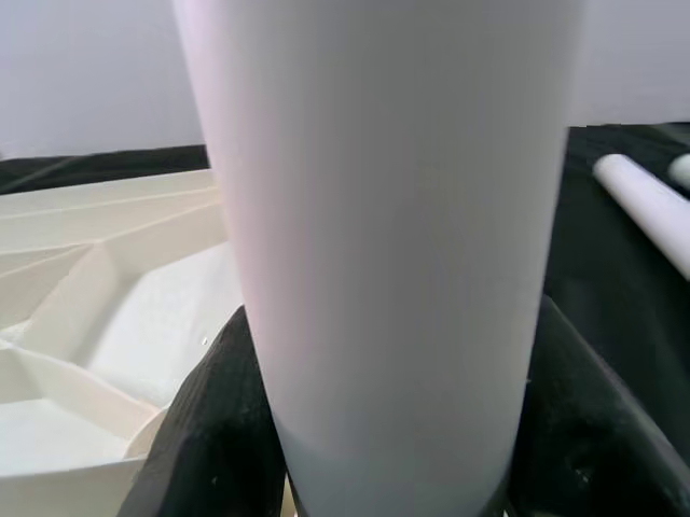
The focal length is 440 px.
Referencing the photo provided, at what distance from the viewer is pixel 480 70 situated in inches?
1.86

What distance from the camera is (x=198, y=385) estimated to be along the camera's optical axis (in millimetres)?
62

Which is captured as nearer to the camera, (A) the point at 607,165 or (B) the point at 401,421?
(B) the point at 401,421

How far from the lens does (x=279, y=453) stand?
0.206ft

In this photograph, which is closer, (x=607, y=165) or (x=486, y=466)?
(x=486, y=466)

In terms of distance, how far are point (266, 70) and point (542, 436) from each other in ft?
0.190

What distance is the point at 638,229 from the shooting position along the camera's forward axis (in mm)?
325

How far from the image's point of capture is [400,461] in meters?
0.056

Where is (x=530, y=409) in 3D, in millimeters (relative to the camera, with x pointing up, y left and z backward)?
(-21, -25, -59)

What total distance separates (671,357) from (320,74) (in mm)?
248

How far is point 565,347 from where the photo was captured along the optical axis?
63mm

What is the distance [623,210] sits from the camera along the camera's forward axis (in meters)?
0.350

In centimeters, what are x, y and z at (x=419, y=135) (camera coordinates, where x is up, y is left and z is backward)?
(1.4, -0.9, -5.0)

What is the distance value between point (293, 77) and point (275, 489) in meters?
0.055

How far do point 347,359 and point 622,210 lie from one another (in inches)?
14.89

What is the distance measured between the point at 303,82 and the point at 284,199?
0.56 inches

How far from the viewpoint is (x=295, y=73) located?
0.159ft

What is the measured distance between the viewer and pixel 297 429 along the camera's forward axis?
0.059 meters

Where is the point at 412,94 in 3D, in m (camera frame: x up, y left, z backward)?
(0.018, -0.008, -0.048)

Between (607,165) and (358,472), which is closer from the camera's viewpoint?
(358,472)
